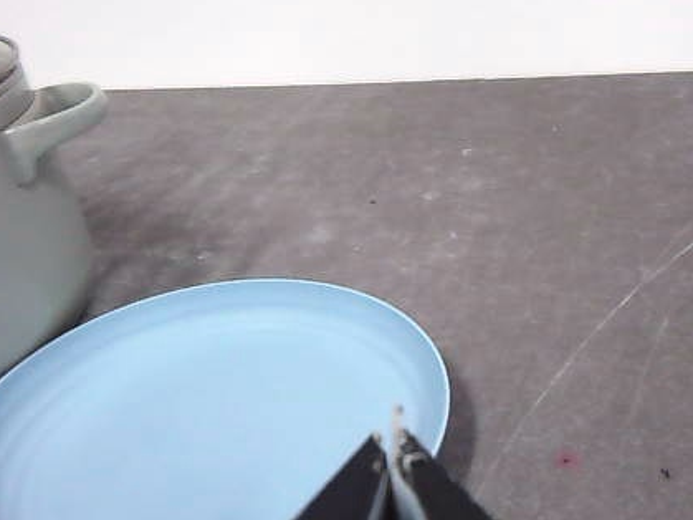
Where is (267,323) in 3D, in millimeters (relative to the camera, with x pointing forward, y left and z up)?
(384, 41, -33)

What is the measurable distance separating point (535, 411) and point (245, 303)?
160mm

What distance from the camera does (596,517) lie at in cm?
26.2

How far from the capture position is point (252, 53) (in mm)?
803

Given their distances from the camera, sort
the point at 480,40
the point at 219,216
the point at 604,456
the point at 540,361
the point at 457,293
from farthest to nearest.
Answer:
the point at 480,40 > the point at 219,216 > the point at 457,293 > the point at 540,361 > the point at 604,456

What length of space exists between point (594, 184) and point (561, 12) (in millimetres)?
269

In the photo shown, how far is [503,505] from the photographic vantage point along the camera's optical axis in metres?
0.272

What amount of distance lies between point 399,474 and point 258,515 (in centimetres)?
18.1

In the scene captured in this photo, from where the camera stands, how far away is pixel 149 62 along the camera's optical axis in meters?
0.835

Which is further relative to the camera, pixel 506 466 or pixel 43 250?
pixel 43 250

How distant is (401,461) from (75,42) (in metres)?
0.832

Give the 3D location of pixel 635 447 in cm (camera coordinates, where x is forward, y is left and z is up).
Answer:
(29.0, -11.6, -7.5)

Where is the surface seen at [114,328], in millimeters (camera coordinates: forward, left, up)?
(376, 114, -34)

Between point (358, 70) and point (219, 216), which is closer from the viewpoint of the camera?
point (219, 216)

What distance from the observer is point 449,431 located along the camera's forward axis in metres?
0.312

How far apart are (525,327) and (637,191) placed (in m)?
0.178

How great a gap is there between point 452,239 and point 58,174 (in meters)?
0.226

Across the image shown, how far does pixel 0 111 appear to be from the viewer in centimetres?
34.0

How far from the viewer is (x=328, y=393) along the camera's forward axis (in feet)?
1.099

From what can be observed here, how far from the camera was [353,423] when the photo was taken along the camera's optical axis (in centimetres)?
31.4

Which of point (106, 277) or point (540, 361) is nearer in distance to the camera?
point (540, 361)

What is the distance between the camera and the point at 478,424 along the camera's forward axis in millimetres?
312

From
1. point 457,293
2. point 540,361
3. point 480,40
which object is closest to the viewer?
point 540,361
